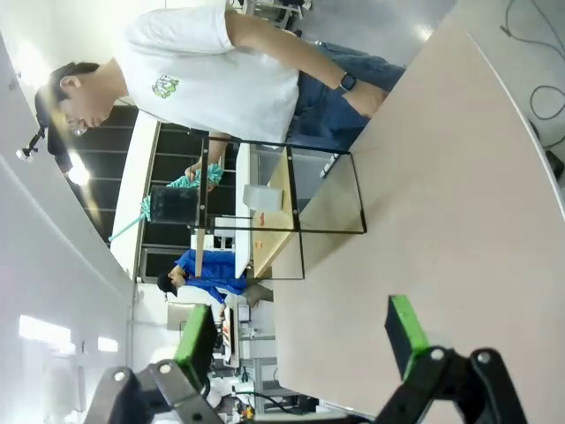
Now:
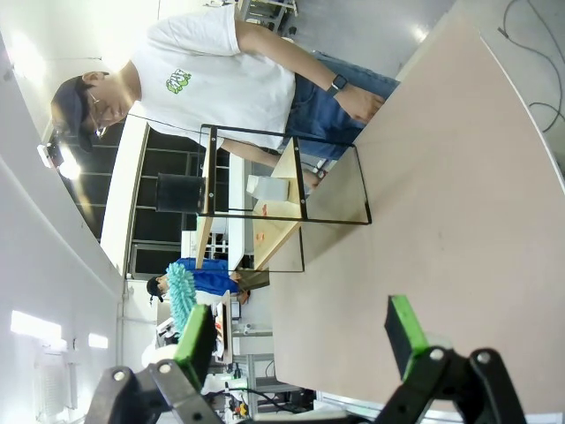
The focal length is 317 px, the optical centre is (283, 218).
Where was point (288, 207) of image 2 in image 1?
[282, 217]
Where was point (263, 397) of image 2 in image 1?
[270, 400]
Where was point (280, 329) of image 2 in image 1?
[282, 334]
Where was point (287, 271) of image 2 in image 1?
[288, 278]
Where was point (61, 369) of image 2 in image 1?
[69, 373]
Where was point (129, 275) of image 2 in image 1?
[139, 279]
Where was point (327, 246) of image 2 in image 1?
[325, 254]
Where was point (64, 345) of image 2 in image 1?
[73, 349]
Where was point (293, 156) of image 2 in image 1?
[286, 166]
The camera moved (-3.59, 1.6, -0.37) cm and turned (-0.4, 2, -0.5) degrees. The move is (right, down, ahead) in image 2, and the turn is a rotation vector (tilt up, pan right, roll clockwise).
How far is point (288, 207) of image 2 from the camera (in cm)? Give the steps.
Same point in image 1: (282, 217)
Lens distortion: small
Corrected for the turn = (282, 217) rotated by (0.4, -2, 0.5) degrees = (271, 215)
Disparity in x = 271 - 288 = -17 px
Pixels from centre = 271 - 283 = -12 px
Depth = (focal length * move right - pixels from centre * move ahead) / disparity = (317 * (-3.59) - (-12) * (-0.37)) / (-17) = (-1138.03 - 4.44) / (-17) = -1142.47 / (-17) = 67.2 cm
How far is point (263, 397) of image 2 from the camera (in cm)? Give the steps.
Same point in image 1: (270, 400)
Lens distortion: too large to triangulate
Estimated depth ~ 211.2 cm
